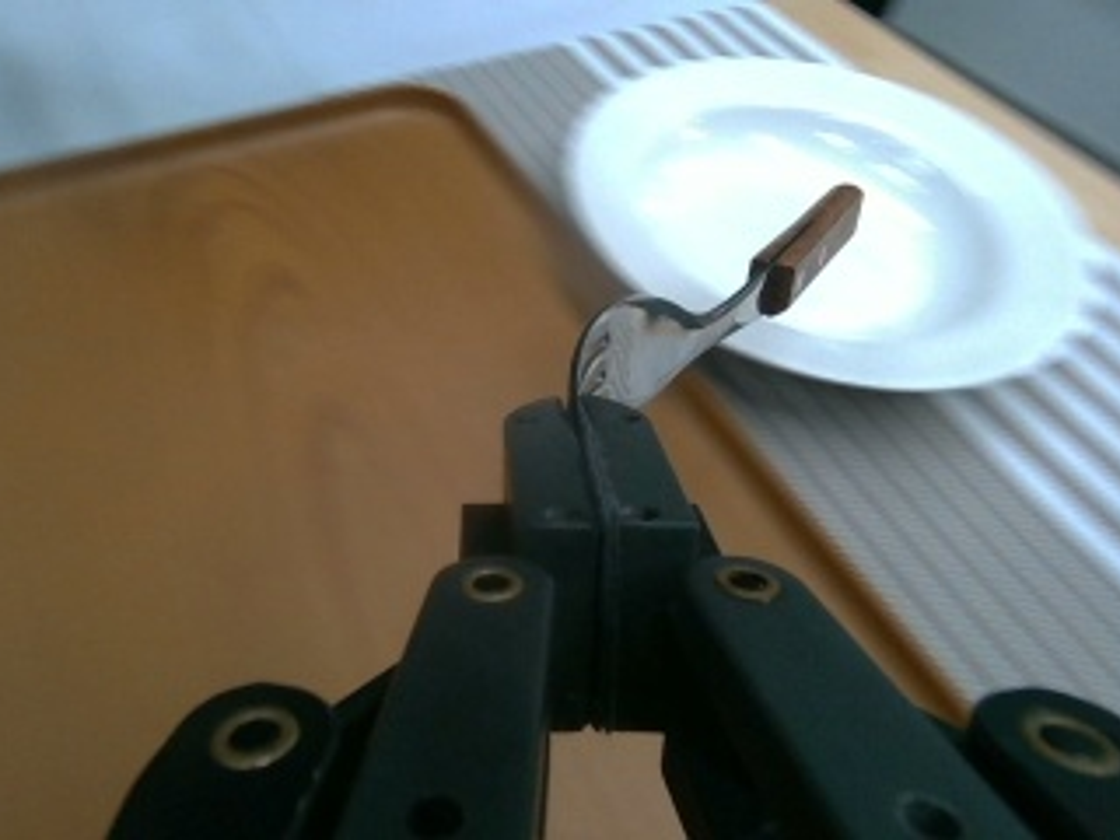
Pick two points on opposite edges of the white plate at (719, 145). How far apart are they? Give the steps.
Actual size ≈ 21.0 cm
Opposite edges: (572, 137), (1080, 306)
Apparent size = √((1080 − 572)² + (306 − 137)²) = 535 px
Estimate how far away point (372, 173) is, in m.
0.346
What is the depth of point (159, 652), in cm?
21.2
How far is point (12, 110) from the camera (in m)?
0.359
